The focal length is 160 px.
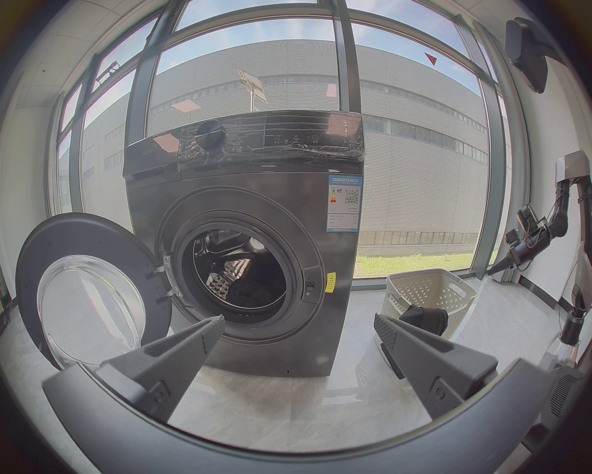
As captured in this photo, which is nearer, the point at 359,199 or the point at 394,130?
the point at 359,199

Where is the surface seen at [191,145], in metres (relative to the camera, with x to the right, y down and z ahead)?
(-0.211, -0.185, 0.263)

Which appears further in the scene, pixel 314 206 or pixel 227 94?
pixel 227 94

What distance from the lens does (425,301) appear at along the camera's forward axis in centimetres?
65.1

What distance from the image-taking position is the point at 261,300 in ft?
1.759

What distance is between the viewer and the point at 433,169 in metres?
0.807

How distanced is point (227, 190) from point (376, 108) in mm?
953

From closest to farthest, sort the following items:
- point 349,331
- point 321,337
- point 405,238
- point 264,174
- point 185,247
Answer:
point 264,174 → point 185,247 → point 321,337 → point 349,331 → point 405,238

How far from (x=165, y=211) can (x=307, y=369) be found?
26.27 inches

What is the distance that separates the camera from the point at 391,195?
873 millimetres

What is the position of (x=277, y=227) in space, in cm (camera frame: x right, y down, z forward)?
(-3.8, -1.9, 32.5)

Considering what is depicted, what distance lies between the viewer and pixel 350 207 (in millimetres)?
303

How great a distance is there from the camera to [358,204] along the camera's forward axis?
30.1 centimetres

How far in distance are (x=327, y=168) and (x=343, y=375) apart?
73.9 centimetres

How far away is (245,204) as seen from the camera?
1.016 ft

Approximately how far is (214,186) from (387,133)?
0.963 m

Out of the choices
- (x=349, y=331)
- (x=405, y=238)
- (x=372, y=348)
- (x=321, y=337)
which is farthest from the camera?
(x=405, y=238)

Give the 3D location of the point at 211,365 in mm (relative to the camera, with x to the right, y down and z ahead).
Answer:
(-348, 535, 503)

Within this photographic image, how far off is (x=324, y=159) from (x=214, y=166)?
0.211 metres

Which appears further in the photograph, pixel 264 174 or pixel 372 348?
pixel 372 348

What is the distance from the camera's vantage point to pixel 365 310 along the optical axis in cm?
87.1

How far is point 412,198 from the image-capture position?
0.873 meters

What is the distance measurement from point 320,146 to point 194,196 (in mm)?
273
